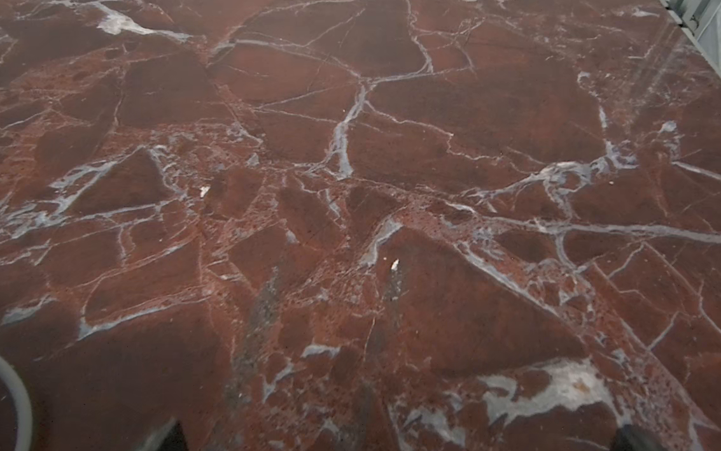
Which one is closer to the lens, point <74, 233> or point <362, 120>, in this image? Point <74, 233>.
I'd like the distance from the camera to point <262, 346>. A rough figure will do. About 18 cm.
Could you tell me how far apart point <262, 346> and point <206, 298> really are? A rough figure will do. About 3 cm.
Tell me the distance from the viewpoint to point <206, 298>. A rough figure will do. About 19 cm.
